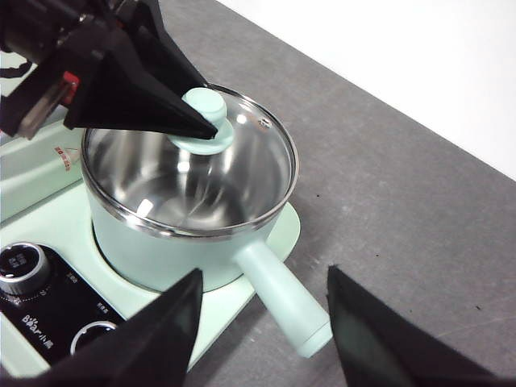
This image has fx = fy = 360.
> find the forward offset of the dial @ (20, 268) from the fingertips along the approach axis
113 mm
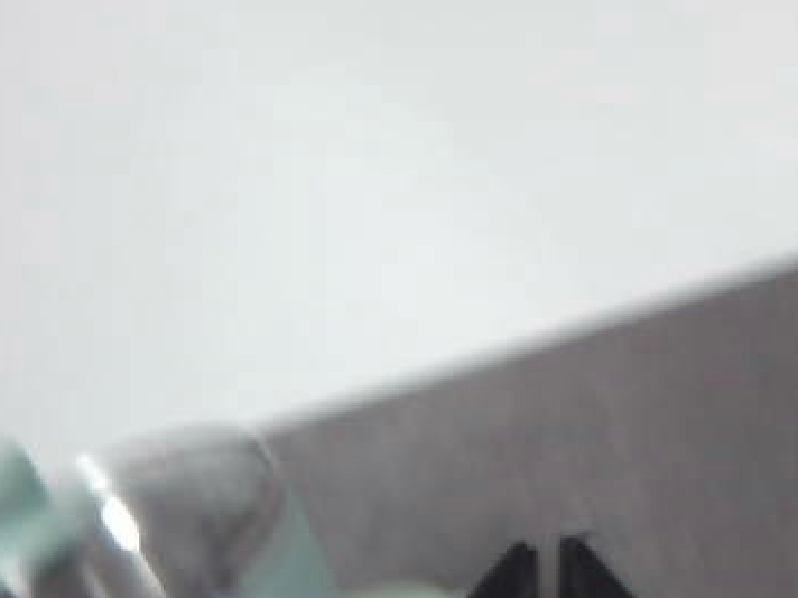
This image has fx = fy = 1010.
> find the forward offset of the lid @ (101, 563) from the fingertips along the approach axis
174 mm
